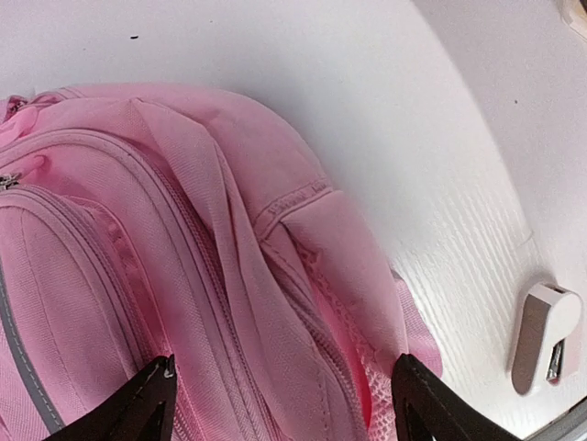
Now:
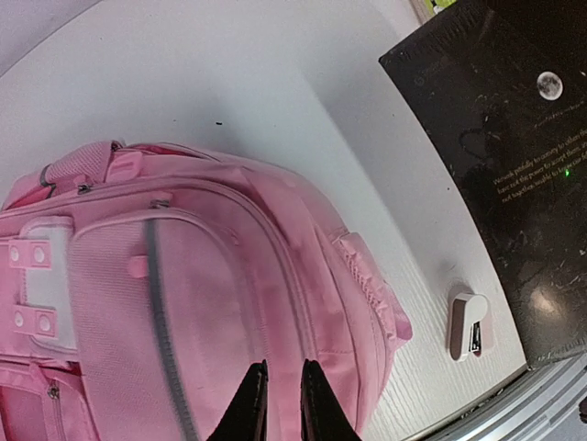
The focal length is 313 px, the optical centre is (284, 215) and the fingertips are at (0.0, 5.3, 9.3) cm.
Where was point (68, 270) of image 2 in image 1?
out of view
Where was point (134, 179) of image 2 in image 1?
[10, 144]
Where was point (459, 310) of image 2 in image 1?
[537, 318]
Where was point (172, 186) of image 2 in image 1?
[45, 145]
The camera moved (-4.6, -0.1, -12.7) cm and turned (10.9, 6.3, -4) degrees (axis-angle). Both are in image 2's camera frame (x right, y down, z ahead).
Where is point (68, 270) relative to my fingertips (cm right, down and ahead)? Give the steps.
In image 1: out of view, so can't triangulate
Depth: about 20.9 cm
Right of the camera: about -17.6 cm
Down from the camera: about 4.5 cm
Offset = (right, down, depth) - fingertips = (-17.6, 4.5, 20.9) - (0.0, 5.3, 9.3) = (-17.6, -0.8, 11.6) cm
Between the fingers? no
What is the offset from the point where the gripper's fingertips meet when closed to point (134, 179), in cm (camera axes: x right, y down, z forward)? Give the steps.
In image 1: (10, 144)
Lens distortion: too large to triangulate
Depth: about 24.7 cm
Right of the camera: about -13.0 cm
Down from the camera: about -3.1 cm
Offset = (right, down, depth) - fingertips = (-13.0, -3.1, 24.7) - (0.0, 5.3, 9.3) = (-13.0, -8.4, 15.4) cm
Between the fingers? no
